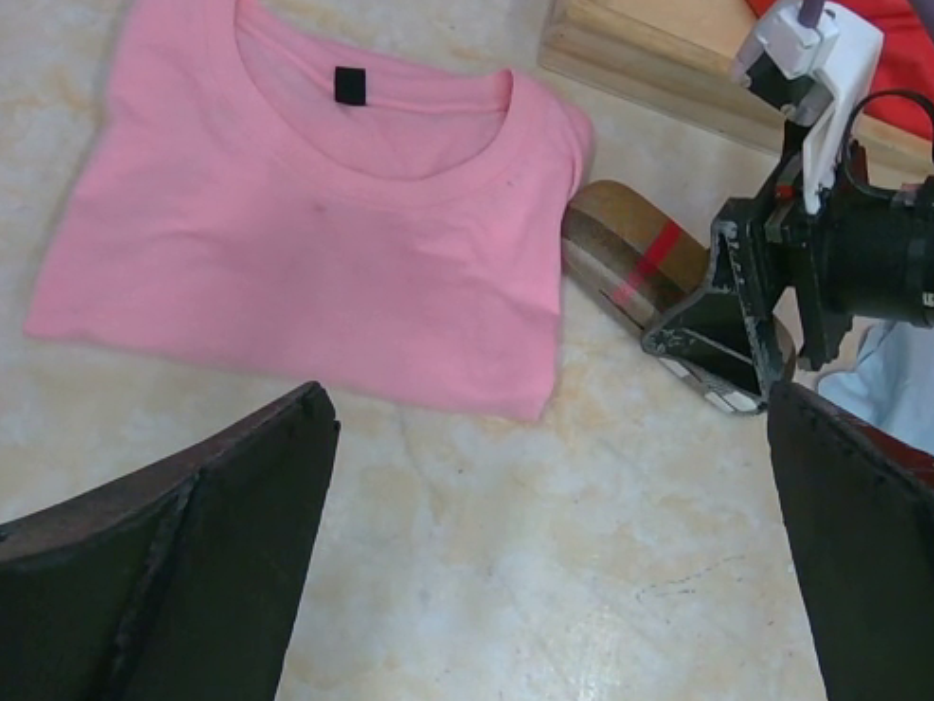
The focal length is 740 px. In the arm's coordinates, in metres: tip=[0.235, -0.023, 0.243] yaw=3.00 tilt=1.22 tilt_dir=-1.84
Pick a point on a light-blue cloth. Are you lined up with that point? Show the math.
Light-blue cloth: at (919, 387)
Where the gripper would land if lowered vertically: (406, 497)
Offset right in the picture ≈ 0.311 m
Offset up in the picture ≈ 0.073 m
Picture right, in the arm's axes = (cos(yaw), sin(yaw)) = (cos(3.00), sin(3.00)) = (-0.990, 0.141)
Picture up, in the arm's axes = (-sin(yaw), cos(yaw)) = (-0.141, -0.990)
Move = offset right × picture right + offset up × picture up = 0.311 × (-0.990, 0.141) + 0.073 × (-0.141, -0.990) = (-0.318, -0.028) m
New position = tip + move = (0.235, -0.023) + (-0.318, -0.028) = (-0.083, -0.051) m
Length of the move = √((-0.318)² + (-0.028)²) = 0.319 m
Lined up (within 0.02 m)? 0.319 ≥ 0.02, so no
